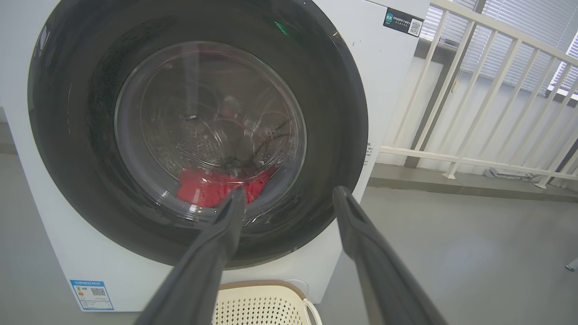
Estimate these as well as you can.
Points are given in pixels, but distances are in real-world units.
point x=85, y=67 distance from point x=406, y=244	1075 mm
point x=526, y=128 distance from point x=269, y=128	2083 mm
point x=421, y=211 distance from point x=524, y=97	1145 mm
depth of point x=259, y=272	483 mm
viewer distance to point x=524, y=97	1386 mm
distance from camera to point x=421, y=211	1136 mm
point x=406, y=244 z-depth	892 mm
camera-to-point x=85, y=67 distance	254 mm
